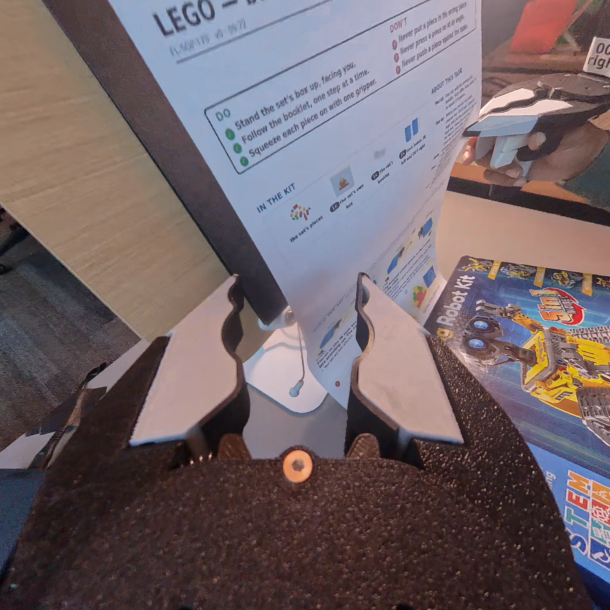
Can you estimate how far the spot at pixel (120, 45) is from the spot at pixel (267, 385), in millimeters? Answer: 304 millimeters
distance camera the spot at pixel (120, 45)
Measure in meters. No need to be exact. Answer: 0.11 meters
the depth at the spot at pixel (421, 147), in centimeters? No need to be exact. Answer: 23 centimeters
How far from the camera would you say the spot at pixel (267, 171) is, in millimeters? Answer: 137 millimeters
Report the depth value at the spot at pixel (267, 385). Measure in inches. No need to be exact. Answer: 13 inches
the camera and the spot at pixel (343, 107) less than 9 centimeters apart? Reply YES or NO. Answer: NO
